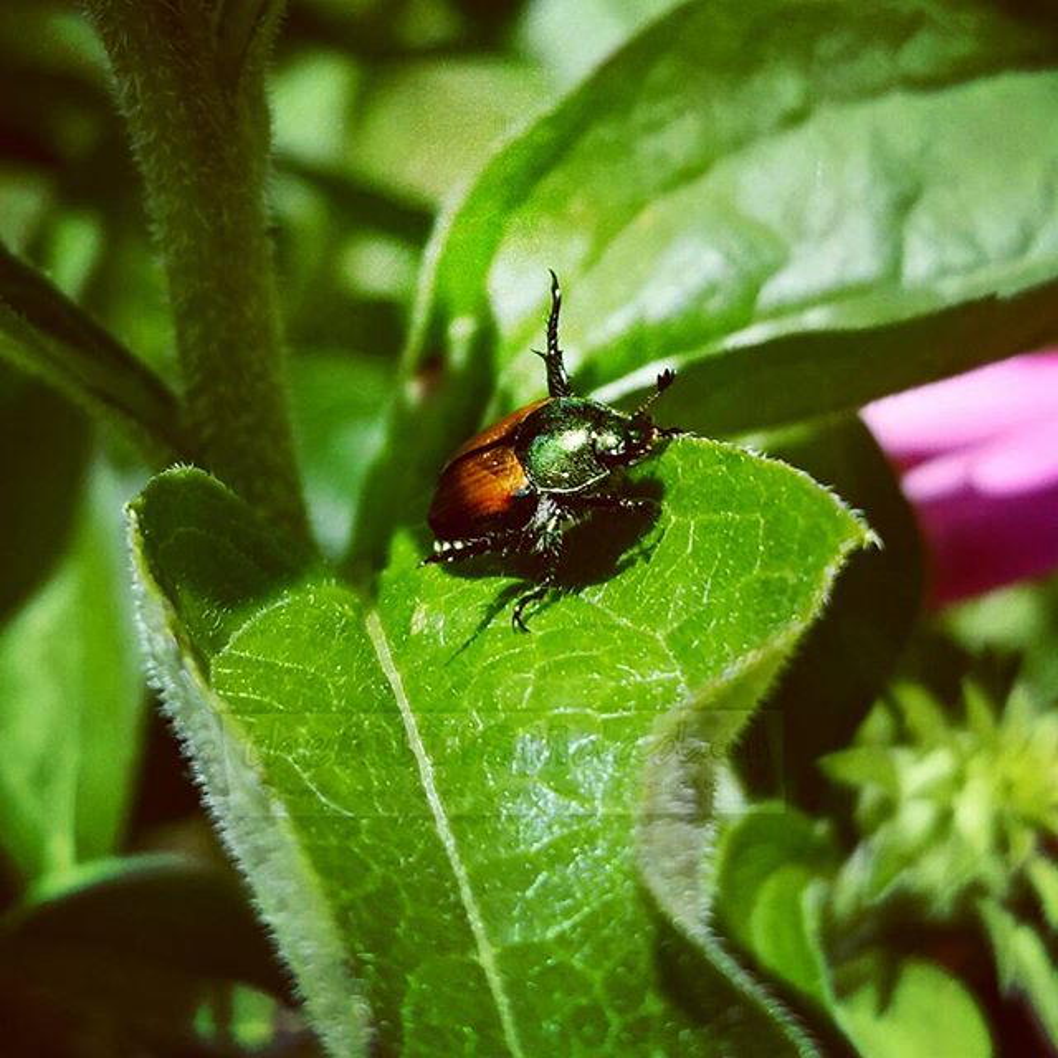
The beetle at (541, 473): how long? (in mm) I'd say 13 mm.
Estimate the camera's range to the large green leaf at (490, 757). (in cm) It's 8.8 cm away.
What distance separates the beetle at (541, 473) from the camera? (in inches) Around 4.1 in.
